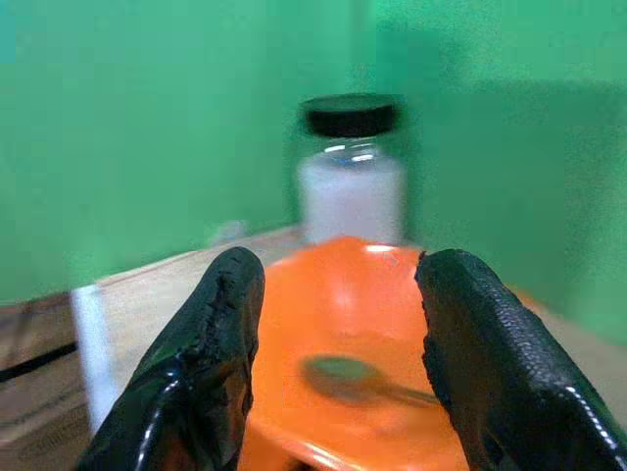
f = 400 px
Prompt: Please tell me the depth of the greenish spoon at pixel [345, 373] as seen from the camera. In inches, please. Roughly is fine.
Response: ~10 in

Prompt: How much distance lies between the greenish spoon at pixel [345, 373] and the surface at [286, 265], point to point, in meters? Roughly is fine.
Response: ~0.09 m

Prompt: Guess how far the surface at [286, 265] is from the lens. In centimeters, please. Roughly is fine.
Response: ~29 cm

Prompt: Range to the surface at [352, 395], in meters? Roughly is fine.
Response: ~0.24 m

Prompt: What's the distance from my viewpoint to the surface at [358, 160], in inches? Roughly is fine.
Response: ~14 in

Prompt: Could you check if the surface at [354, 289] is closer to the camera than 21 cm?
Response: no

